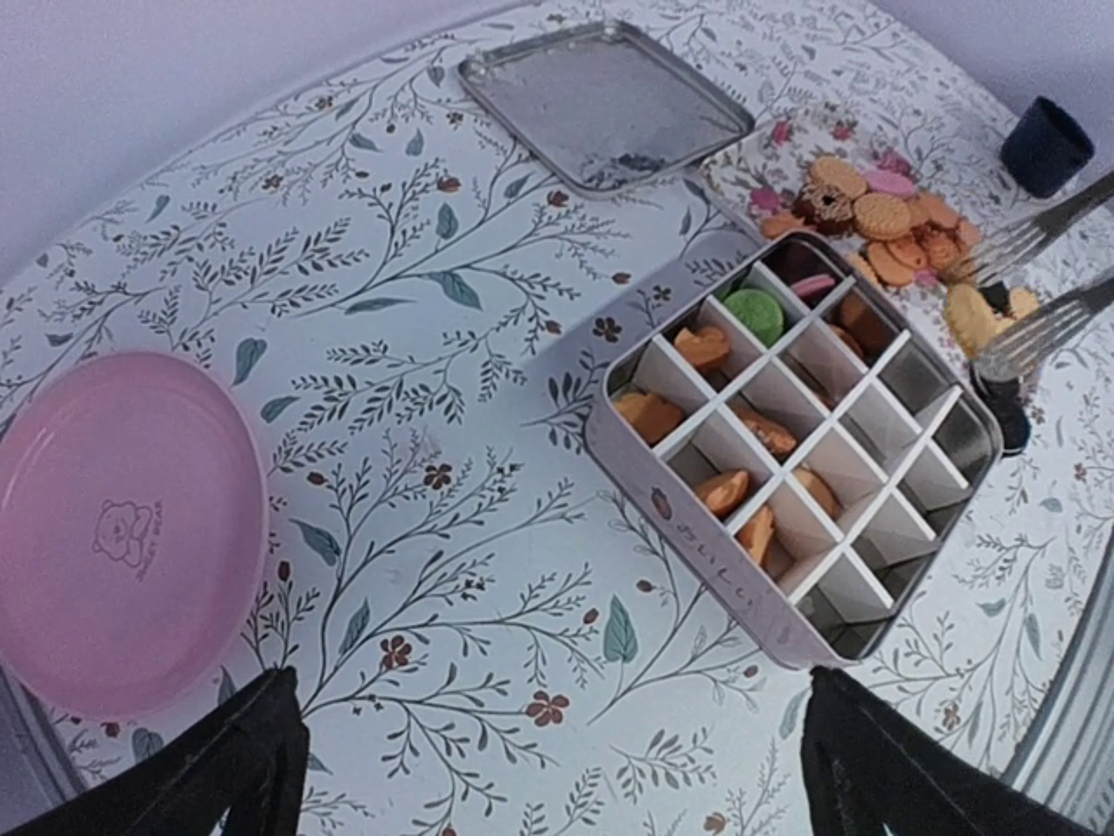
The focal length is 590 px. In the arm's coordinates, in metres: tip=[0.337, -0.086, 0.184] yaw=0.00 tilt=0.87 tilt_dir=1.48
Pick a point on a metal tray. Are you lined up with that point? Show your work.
Metal tray: at (610, 108)
Spot straight below the gripper: (514, 678)
Error right in the image ≈ 0.064 m
Error up in the image ≈ 0.396 m
Image right, in the arm's axes = (cos(yaw), sin(yaw)) = (cos(0.00), sin(0.00)) = (1.000, 0.000)
Image up, in the arm's axes = (-sin(yaw), cos(yaw)) = (0.000, 1.000)
Move = error right × image right + error up × image up = 0.064 × (1.000, 0.000) + 0.396 × (0.000, 1.000) = (0.064, 0.396) m
New position = tip + move = (0.337, -0.086) + (0.064, 0.396) = (0.401, 0.310) m
Length of the move = √(0.064² + 0.396²) = 0.401 m
Lined up (within 0.02 m)? 0.401 ≥ 0.02, so no
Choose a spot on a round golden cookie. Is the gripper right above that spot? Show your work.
Round golden cookie: at (879, 213)
Spot straight below the gripper: (514, 678)
Error right in the image ≈ 0.264 m
Error up in the image ≈ 0.299 m
Image right, in the arm's axes = (cos(yaw), sin(yaw)) = (cos(0.00), sin(0.00)) = (1.000, 0.000)
Image up, in the arm's axes = (-sin(yaw), cos(yaw)) = (0.000, 1.000)
Move = error right × image right + error up × image up = 0.264 × (1.000, 0.000) + 0.299 × (0.000, 1.000) = (0.264, 0.299) m
New position = tip + move = (0.337, -0.086) + (0.264, 0.299) = (0.601, 0.213) m
Length of the move = √(0.264² + 0.299²) = 0.399 m
Lined up (within 0.02 m)? 0.399 ≥ 0.02, so no
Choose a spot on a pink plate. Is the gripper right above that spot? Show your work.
Pink plate: at (133, 505)
Spot straight below the gripper: (514, 678)
Error right in the image ≈ -0.211 m
Error up in the image ≈ 0.070 m
Image right, in the arm's axes = (cos(yaw), sin(yaw)) = (cos(0.00), sin(0.00)) = (1.000, 0.000)
Image up, in the arm's axes = (-sin(yaw), cos(yaw)) = (0.000, 1.000)
Move = error right × image right + error up × image up = -0.211 × (1.000, 0.000) + 0.070 × (0.000, 1.000) = (-0.211, 0.070) m
New position = tip + move = (0.337, -0.086) + (-0.211, 0.070) = (0.126, -0.016) m
Length of the move = √((-0.211)² + 0.070²) = 0.222 m
Lined up (within 0.02 m)? 0.222 ≥ 0.02, so no
